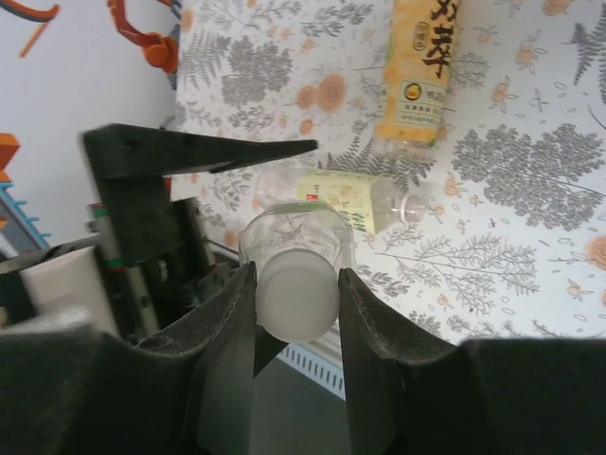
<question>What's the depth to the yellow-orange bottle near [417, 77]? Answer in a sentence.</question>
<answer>Measured from the camera, the yellow-orange bottle near [417, 77] is 33.6 centimeters away.</answer>
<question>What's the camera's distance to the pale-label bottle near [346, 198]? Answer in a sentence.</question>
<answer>The camera is separated from the pale-label bottle near [346, 198] by 40.0 centimeters.</answer>
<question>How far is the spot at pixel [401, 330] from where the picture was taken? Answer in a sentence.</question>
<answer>The photo places the spot at pixel [401, 330] at a depth of 8.3 centimeters.</answer>
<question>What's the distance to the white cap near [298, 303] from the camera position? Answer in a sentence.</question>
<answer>In camera coordinates, the white cap near [298, 303] has a depth of 13.8 centimeters.</answer>
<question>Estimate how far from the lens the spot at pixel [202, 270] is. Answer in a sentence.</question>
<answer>From where the picture was taken, the spot at pixel [202, 270] is about 21.0 centimeters away.</answer>
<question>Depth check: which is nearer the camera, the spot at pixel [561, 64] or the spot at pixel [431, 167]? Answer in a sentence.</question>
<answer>Of the spot at pixel [561, 64] and the spot at pixel [431, 167], the lower depth value goes to the spot at pixel [561, 64].</answer>
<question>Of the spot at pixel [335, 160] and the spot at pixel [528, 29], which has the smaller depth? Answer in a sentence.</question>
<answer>Comparing how far the spot at pixel [335, 160] and the spot at pixel [528, 29] are from the camera, the nearer is the spot at pixel [528, 29].</answer>
